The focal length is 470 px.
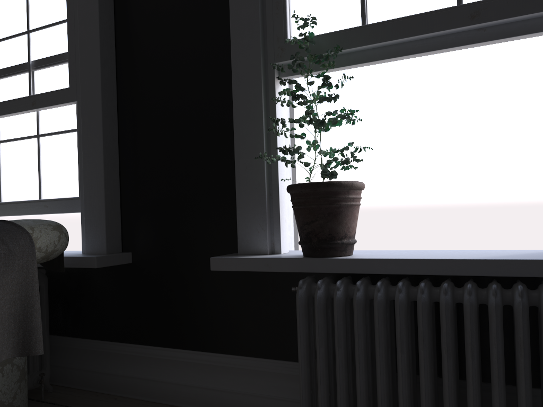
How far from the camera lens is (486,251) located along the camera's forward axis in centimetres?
217

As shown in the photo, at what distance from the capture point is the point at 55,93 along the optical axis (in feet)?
10.2

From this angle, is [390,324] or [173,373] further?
[173,373]

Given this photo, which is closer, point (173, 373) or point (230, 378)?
point (230, 378)

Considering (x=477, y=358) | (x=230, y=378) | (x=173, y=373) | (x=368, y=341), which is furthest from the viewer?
(x=173, y=373)

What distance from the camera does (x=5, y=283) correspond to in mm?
1860

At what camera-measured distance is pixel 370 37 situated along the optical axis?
2214 millimetres

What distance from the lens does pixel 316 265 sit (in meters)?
2.14

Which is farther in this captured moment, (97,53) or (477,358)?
(97,53)

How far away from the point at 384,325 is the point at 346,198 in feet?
1.87

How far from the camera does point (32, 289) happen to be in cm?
195

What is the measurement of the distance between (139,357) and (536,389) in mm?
2179

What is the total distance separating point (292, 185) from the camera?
217 centimetres

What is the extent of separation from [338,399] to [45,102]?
2642 mm

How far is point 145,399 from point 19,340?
1.20 m

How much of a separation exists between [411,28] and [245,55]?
84 centimetres

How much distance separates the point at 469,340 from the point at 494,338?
87 millimetres

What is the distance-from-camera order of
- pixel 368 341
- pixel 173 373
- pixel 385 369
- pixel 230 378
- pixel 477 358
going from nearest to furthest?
pixel 477 358
pixel 385 369
pixel 368 341
pixel 230 378
pixel 173 373

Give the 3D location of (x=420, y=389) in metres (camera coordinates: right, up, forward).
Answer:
(0.59, -0.70, 1.87)

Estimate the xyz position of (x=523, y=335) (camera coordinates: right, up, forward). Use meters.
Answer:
(0.91, -0.44, 1.70)

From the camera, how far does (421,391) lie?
1864 mm

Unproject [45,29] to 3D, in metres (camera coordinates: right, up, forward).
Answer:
(-1.53, 1.25, 3.20)

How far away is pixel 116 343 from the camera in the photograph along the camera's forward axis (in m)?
3.05
